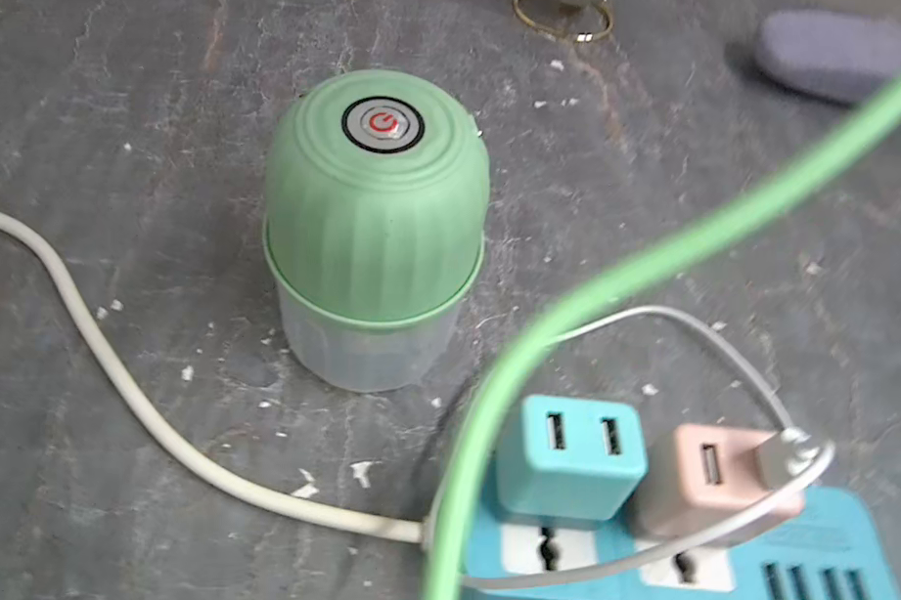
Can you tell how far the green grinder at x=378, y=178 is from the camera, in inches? 8.5 in
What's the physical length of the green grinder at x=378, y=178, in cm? 12.3 cm
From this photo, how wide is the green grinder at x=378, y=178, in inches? 3.1 in
